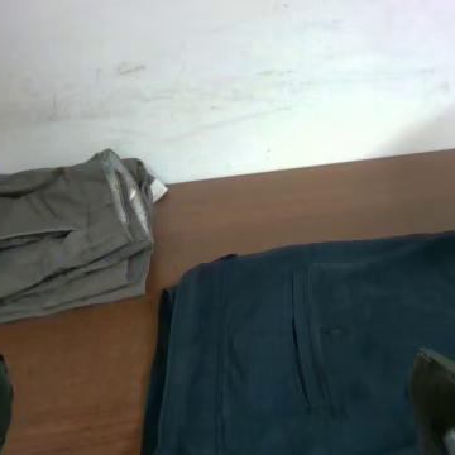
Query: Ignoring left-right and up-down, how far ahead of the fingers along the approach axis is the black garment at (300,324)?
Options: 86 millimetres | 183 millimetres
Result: 183 millimetres
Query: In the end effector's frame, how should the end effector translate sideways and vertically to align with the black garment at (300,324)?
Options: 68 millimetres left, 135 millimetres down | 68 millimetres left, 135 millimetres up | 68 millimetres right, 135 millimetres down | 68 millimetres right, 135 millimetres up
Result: 68 millimetres right, 135 millimetres down
